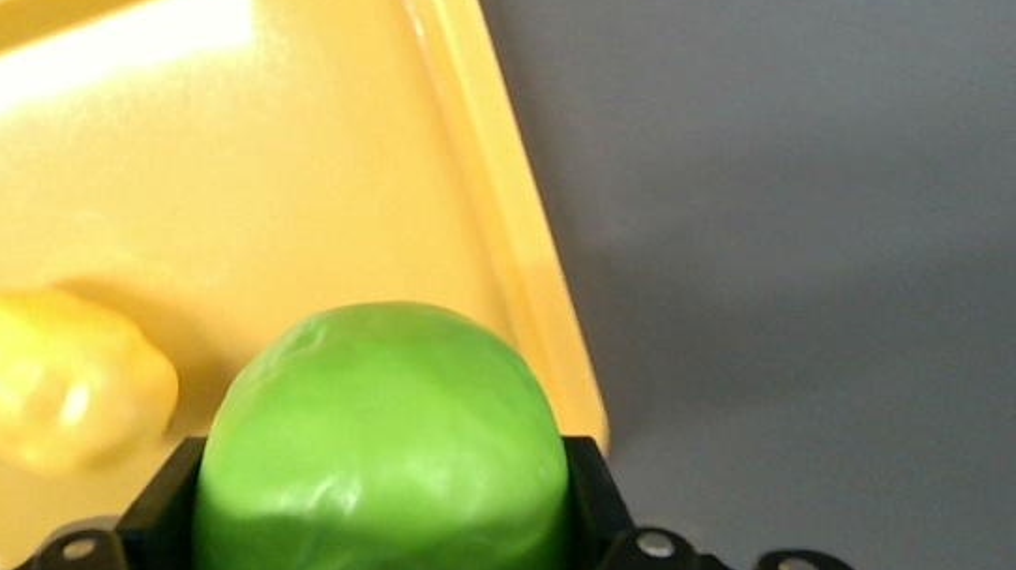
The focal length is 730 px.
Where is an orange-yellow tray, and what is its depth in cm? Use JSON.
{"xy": [214, 111], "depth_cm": 28.4}
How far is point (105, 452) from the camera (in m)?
0.254
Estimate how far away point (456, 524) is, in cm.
11.1
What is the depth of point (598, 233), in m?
0.294
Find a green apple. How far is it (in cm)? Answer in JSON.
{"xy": [381, 501], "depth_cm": 11.0}
